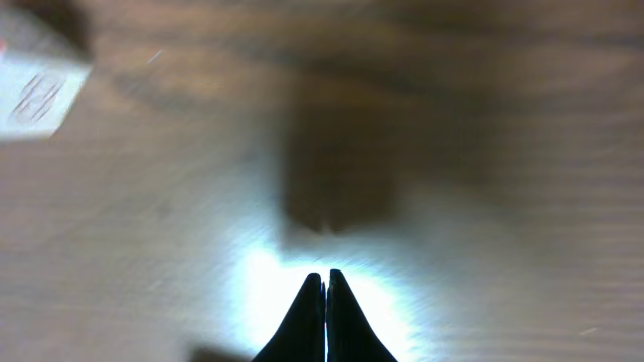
Is the point at 546,244 nearer to the point the photo was taken from than the point at 27,323?
yep

Please estimate how far the point at 546,244 lies from the point at 27,323. (in mm)
205 mm

i need the depth for the point at 541,42
(in mm)
97 mm

Could you work out the distance between the point at 541,42 and the point at 359,282, in mm?
96 mm

Please report the distance between the lens and the point at 359,282. (in mm)
118 mm

What's the range from the camera to the point at 391,255, in mm?
114 mm

